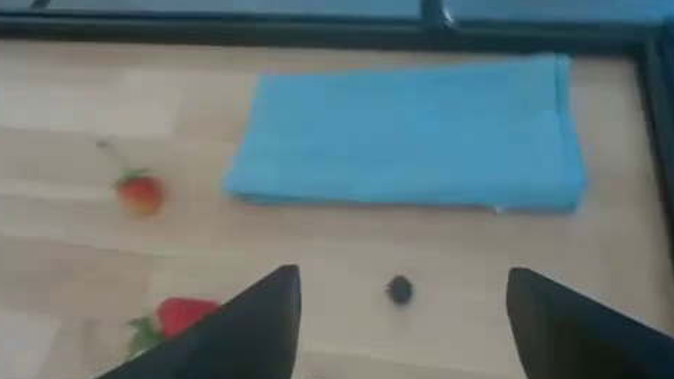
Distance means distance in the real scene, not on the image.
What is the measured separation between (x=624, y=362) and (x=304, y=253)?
25.2cm

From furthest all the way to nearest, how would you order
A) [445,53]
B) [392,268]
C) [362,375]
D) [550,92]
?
[445,53] → [550,92] → [392,268] → [362,375]

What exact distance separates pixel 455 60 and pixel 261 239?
205mm

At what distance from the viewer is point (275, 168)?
1.091 ft

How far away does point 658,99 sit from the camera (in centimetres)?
31.0

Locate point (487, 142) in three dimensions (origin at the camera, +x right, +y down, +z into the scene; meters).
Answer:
(0.104, -0.033, 0.317)

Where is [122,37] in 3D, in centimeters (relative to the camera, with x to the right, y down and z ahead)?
(-19.6, -13.9, 44.6)

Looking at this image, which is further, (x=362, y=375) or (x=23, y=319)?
(x=23, y=319)

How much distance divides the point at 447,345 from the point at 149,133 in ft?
0.92

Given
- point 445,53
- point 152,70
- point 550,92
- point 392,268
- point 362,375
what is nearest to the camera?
point 362,375

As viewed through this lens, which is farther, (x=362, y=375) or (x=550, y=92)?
(x=550, y=92)

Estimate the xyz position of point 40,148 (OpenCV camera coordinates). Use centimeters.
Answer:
(-24.1, -3.3, 39.7)

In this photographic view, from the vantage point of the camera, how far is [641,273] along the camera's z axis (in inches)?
10.26

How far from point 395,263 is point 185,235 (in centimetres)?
14.7

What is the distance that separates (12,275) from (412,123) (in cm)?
30.0

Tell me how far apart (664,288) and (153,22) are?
45.5 cm

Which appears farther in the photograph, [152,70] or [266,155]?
[152,70]

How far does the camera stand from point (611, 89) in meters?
0.33

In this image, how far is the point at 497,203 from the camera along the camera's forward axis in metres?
0.29

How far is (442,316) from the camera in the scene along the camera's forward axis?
26.8 cm

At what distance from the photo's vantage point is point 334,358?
26.7 centimetres

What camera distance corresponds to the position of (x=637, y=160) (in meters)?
0.30

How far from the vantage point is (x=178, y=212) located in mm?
338
